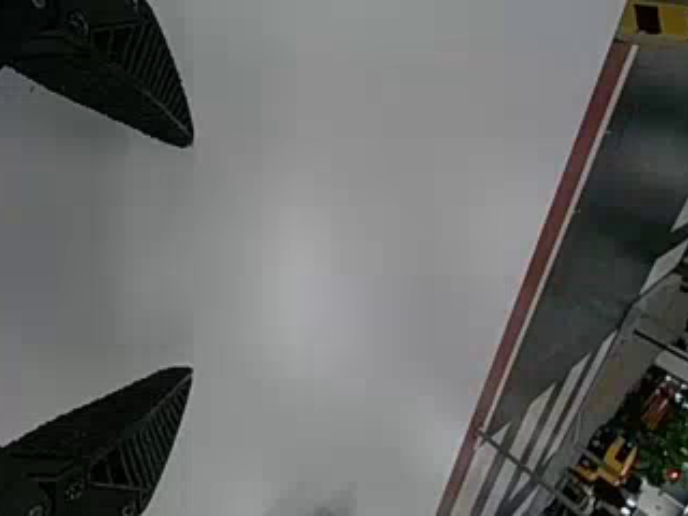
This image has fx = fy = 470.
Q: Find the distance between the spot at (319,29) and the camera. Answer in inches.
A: 9.0 in
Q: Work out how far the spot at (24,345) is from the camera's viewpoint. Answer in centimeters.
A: 20.4 cm
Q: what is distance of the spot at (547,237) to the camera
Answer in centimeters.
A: 278.9 cm
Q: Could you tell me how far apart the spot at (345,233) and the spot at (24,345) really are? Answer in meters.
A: 0.177 m
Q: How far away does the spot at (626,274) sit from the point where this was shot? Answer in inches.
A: 191.9 in
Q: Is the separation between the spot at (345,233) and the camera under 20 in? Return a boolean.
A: True
